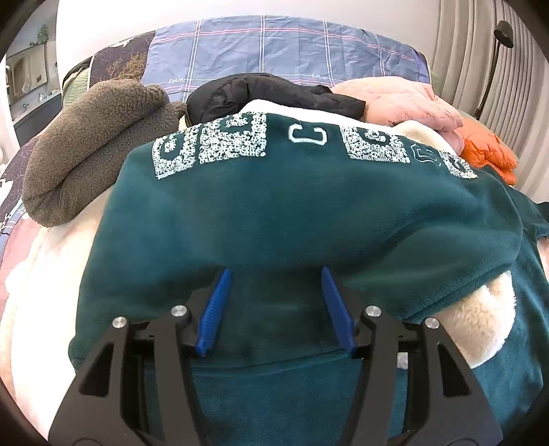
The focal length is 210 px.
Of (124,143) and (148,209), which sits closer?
(148,209)

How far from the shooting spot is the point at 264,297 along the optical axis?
0.109m

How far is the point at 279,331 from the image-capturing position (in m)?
0.099

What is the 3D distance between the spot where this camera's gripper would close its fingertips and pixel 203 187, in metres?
0.071

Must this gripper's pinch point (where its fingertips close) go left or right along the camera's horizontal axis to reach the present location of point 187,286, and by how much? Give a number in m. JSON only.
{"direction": "left", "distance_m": 0.050}

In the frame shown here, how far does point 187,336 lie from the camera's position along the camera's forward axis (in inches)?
2.45

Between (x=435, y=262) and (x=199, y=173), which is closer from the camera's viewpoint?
(x=435, y=262)

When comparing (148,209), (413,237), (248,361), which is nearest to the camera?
(248,361)

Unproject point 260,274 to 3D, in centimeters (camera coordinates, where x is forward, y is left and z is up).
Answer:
(11.5, 0.7, -3.3)

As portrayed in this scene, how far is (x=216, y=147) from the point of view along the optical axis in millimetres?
142

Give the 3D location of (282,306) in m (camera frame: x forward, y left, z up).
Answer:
(0.106, -0.005, -0.049)

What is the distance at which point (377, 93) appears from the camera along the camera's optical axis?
0.279 meters

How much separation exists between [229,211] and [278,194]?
1.23 inches

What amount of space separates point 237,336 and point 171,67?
106.0 cm

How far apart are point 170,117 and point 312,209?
24.1 centimetres

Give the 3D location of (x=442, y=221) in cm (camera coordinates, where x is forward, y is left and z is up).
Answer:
(11.0, -11.6, -0.4)

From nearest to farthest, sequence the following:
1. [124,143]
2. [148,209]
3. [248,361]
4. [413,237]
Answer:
[248,361], [413,237], [148,209], [124,143]

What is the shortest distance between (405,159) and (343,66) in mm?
964

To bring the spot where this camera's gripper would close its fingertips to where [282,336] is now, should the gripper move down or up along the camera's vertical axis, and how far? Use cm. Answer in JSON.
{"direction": "down", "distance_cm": 2.8}

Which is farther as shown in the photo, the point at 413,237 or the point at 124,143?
the point at 124,143

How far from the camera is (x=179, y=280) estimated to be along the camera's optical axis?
0.113 meters

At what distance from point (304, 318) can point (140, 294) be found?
0.100 m

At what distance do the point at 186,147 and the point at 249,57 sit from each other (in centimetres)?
88.9

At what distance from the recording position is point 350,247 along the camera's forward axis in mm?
115

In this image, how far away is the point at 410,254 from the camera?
106 millimetres

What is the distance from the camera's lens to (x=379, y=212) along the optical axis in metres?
0.117

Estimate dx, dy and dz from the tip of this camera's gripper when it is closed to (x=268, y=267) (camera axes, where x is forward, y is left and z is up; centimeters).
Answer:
(-1.4, 0.2, 0.6)
